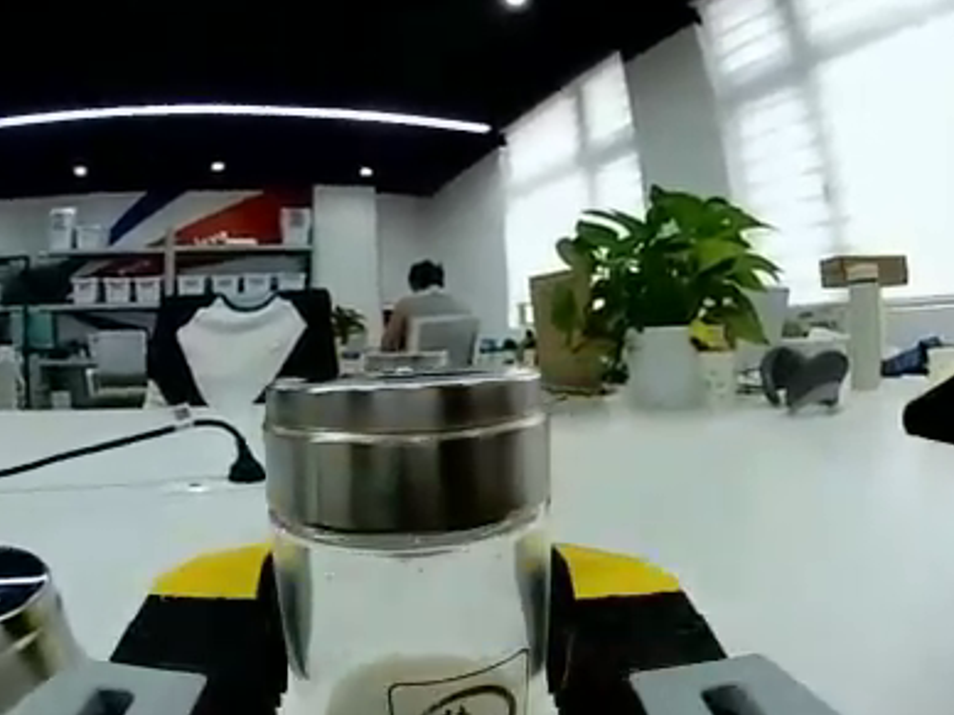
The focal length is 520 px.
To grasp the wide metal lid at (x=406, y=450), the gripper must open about 1.0 inches.
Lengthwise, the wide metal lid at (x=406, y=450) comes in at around 2.0 inches.
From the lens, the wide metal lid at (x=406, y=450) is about 3.0 inches away.
